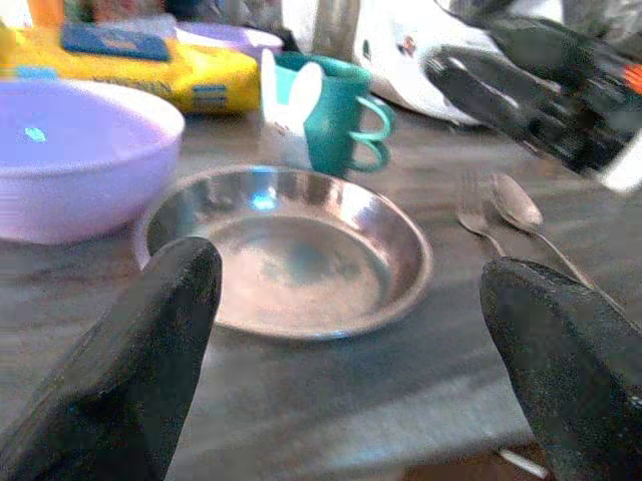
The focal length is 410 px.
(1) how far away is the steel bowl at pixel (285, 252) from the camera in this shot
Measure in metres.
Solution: Roughly 0.249 metres.
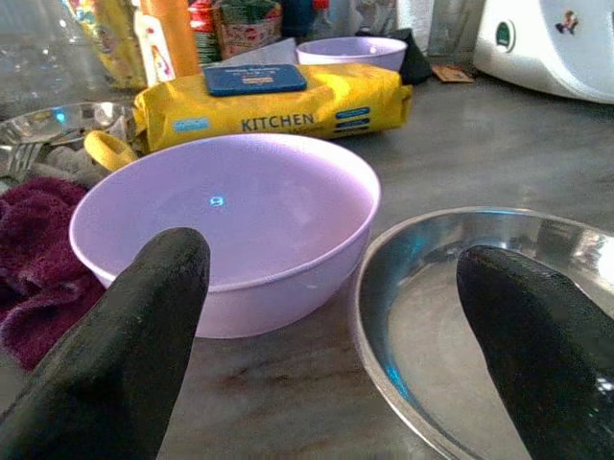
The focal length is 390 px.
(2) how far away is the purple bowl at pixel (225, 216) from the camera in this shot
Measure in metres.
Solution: Roughly 0.225 metres.
